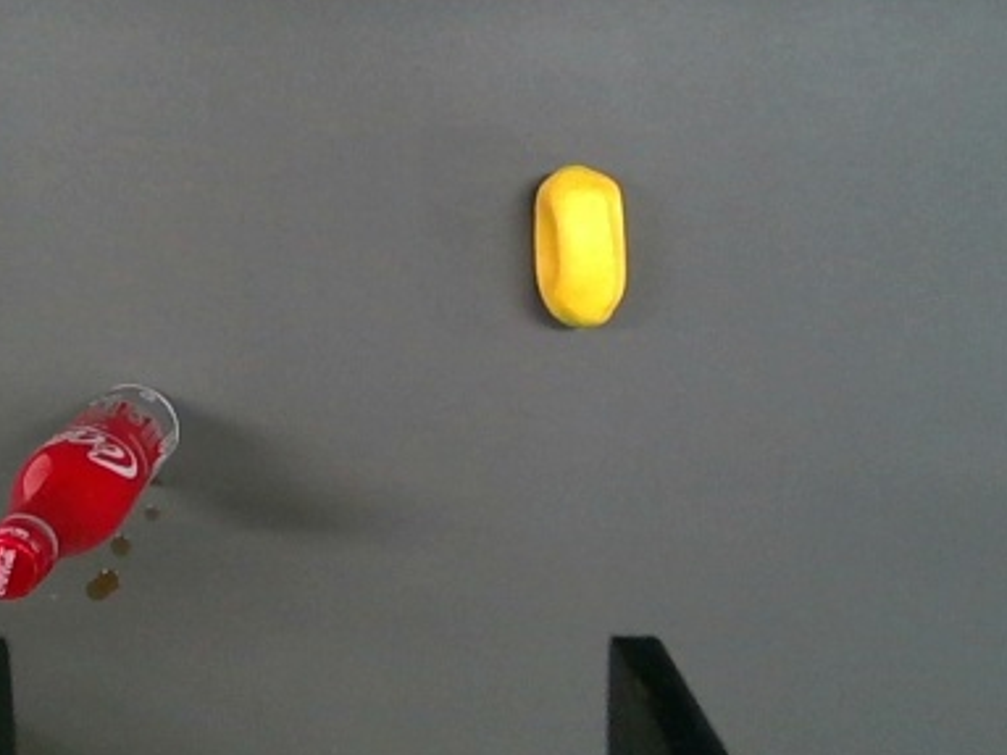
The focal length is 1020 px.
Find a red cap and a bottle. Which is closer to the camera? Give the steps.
Red cap: pixel (14, 559), depth ≈ 39.1 cm
Bottle: pixel (90, 472), depth ≈ 45.2 cm
Depths: 39.1 < 45.2
Answer: red cap
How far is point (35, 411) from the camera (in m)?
0.570
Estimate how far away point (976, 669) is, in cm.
58.3
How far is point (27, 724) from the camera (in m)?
0.605
